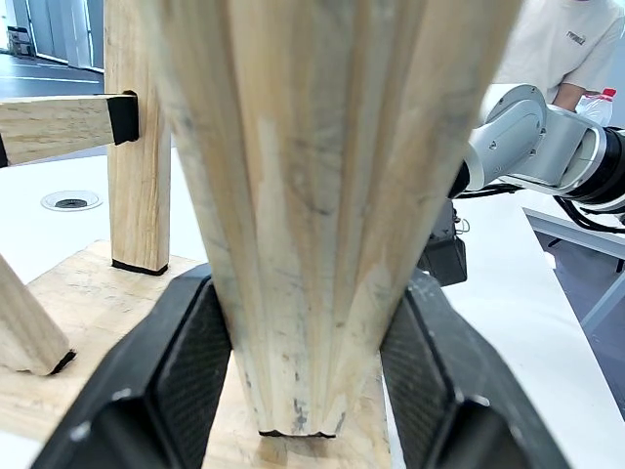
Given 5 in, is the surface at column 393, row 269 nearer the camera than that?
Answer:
yes
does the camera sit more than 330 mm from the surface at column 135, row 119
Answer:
no
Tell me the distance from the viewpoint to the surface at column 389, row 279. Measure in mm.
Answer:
The depth is 65 mm.
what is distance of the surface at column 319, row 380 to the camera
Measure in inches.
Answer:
The depth is 3.5 in.
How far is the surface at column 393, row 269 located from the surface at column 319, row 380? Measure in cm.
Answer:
Looks like 4.6 cm.
